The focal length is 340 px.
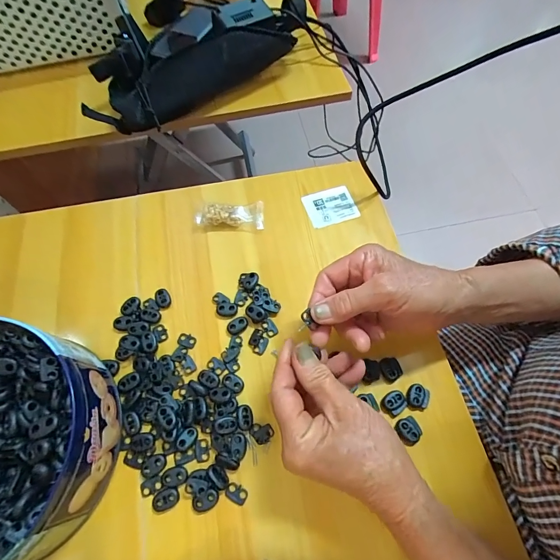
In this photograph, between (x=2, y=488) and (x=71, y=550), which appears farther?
(x=71, y=550)

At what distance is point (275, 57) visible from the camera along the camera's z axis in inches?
19.58

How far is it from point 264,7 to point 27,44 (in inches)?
13.84

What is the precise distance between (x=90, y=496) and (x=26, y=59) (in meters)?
0.61

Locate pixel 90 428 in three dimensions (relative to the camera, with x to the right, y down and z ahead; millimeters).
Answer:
(-142, 112, 256)

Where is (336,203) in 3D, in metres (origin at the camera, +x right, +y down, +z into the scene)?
(0.069, -0.093, 0.417)

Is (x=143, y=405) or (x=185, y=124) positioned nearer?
(x=143, y=405)

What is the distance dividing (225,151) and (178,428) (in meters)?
0.91

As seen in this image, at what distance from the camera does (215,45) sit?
0.44 meters

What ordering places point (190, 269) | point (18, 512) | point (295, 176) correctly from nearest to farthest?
point (18, 512) < point (190, 269) < point (295, 176)

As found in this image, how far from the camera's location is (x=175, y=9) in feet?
1.84

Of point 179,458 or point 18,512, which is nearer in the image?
point 18,512

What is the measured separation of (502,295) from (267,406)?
0.23 metres

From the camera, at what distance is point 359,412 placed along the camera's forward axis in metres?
0.24

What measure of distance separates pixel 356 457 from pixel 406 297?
11.8cm

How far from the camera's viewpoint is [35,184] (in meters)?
0.88

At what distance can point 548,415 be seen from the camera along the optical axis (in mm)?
260

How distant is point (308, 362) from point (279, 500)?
0.408ft

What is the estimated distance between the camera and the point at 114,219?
435 mm

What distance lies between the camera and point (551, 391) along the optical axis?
0.27 m

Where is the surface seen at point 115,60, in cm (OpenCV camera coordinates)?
(-21.8, -29.0, 45.2)

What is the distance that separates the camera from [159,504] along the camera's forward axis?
11.03 inches

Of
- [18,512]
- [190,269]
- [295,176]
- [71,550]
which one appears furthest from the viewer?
[295,176]
